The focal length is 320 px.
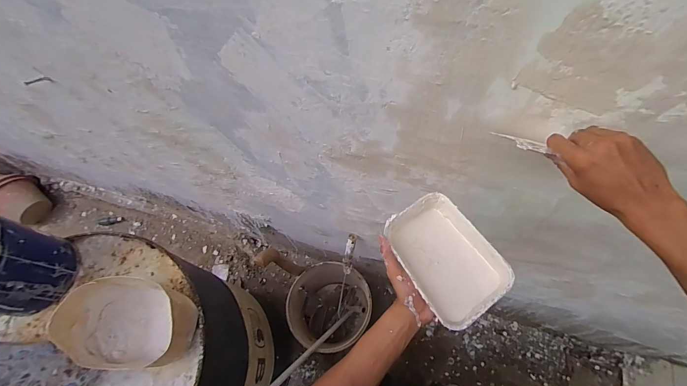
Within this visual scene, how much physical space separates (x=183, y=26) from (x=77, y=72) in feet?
1.452

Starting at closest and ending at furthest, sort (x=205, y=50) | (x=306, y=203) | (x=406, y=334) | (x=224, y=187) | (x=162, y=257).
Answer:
(x=406, y=334) → (x=205, y=50) → (x=162, y=257) → (x=306, y=203) → (x=224, y=187)

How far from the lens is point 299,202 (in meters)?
1.033

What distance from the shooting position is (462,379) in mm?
1425

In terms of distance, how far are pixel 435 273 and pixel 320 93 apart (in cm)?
34.2

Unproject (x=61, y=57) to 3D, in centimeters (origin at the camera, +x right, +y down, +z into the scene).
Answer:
(-61.1, -29.5, 73.3)

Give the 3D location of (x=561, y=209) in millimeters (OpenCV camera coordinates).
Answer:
(425, 33, 607)

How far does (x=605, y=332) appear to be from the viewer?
1.201m

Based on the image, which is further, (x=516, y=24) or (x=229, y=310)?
(x=229, y=310)

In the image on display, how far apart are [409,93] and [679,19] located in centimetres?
28.5

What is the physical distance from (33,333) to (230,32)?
2.471ft

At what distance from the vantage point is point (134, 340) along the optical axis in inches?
26.34

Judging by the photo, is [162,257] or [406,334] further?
[162,257]

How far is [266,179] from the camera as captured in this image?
967mm

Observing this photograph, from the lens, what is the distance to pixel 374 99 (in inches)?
20.14

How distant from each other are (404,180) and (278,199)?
0.512 m

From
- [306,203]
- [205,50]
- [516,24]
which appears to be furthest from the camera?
[306,203]

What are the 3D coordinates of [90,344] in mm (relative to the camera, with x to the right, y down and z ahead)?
(-485, 291, 637)

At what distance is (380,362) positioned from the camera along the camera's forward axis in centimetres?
44.7

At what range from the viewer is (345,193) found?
85.8 cm

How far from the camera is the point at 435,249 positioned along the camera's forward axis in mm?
486

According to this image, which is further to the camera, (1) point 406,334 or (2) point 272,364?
(2) point 272,364

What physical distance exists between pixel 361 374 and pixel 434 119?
393 mm
